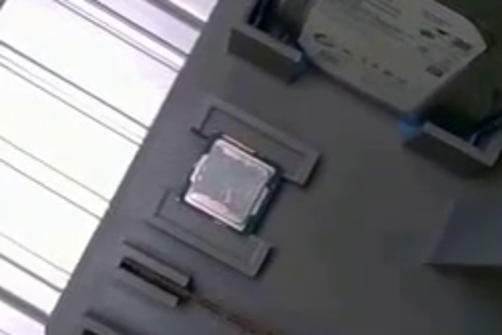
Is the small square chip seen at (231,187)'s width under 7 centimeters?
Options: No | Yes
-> Yes
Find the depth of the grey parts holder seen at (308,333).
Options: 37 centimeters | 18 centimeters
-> 37 centimeters
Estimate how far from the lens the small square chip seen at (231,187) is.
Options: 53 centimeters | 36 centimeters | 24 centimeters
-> 36 centimeters
